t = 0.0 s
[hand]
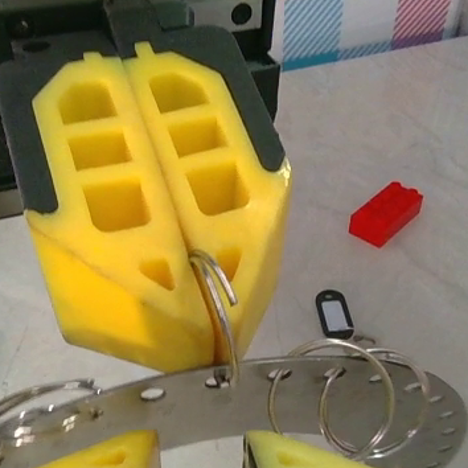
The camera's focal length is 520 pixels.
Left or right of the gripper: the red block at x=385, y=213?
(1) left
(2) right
(2) right
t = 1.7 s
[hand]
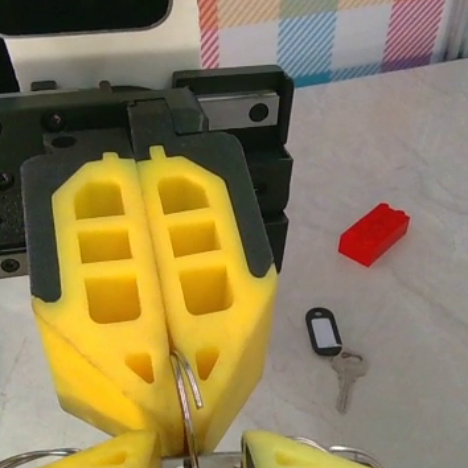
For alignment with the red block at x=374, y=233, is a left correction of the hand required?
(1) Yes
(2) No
(2) No
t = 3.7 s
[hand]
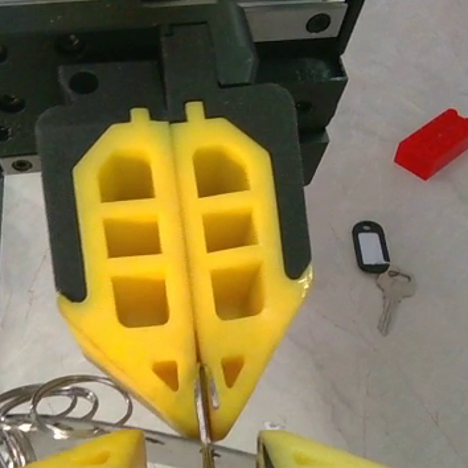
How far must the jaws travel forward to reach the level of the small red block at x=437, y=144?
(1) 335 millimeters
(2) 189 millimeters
(1) 335 millimeters
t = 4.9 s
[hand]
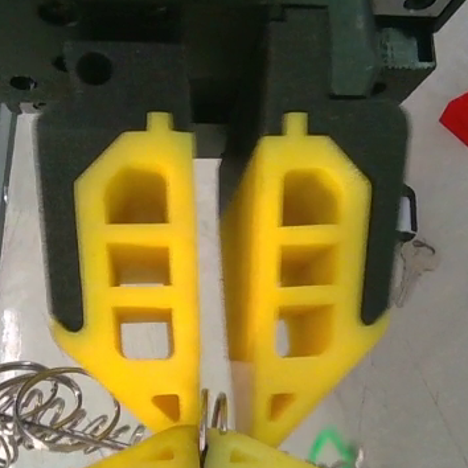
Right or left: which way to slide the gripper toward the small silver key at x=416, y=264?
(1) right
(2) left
(1) right
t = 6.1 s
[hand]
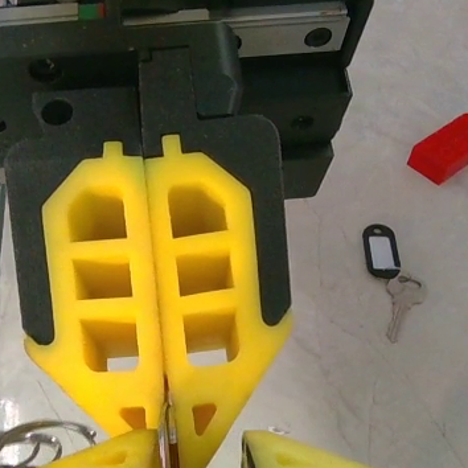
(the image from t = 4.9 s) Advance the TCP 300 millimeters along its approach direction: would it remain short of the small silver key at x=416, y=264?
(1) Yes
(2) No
(2) No
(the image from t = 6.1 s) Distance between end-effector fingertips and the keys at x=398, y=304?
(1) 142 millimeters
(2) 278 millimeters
(2) 278 millimeters
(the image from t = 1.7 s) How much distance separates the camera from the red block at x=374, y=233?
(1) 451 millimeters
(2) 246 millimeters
(1) 451 millimeters
